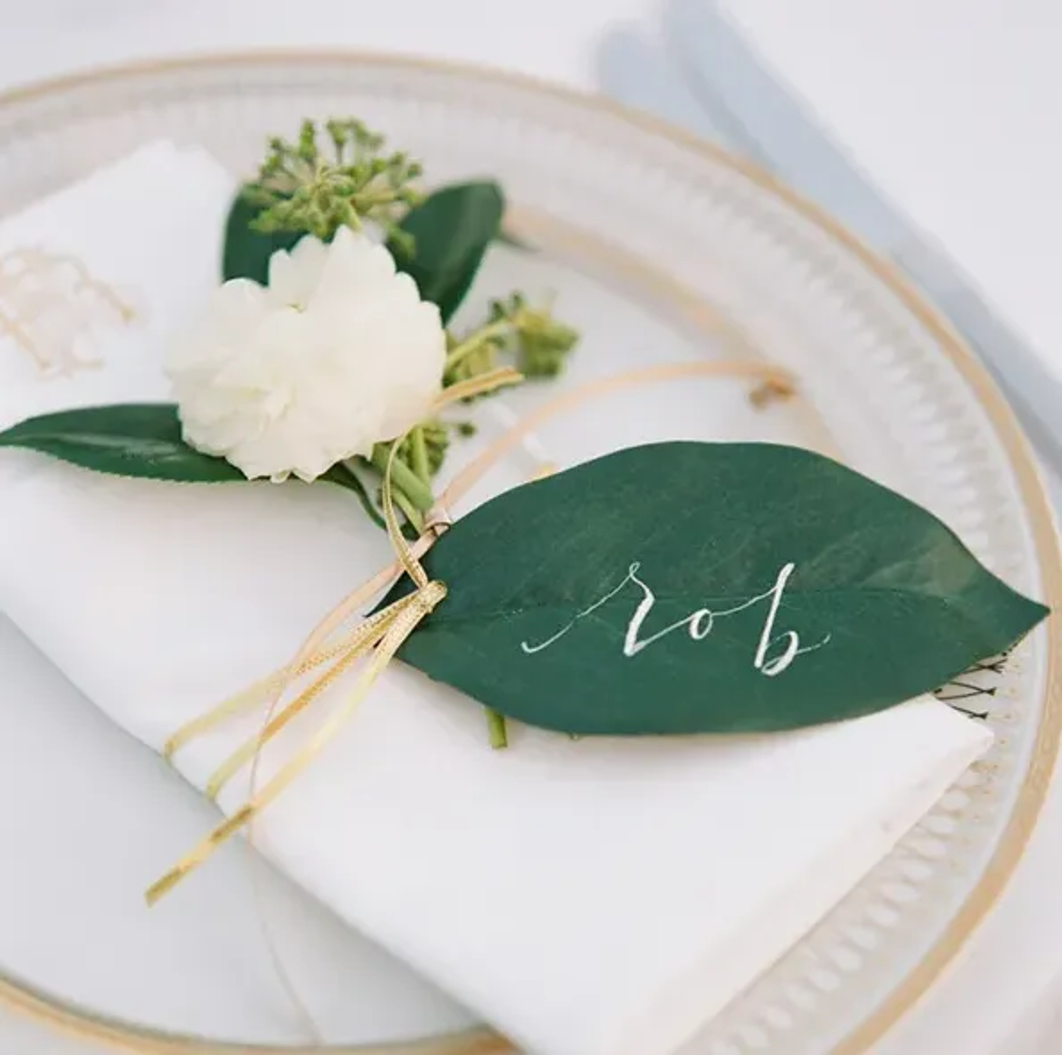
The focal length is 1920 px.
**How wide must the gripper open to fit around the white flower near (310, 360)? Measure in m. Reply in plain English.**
I'd say 0.050 metres.

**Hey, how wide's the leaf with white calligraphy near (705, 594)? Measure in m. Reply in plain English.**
0.051 metres, roughly.

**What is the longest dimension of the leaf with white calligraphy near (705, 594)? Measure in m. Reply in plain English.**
Estimated 0.115 metres.

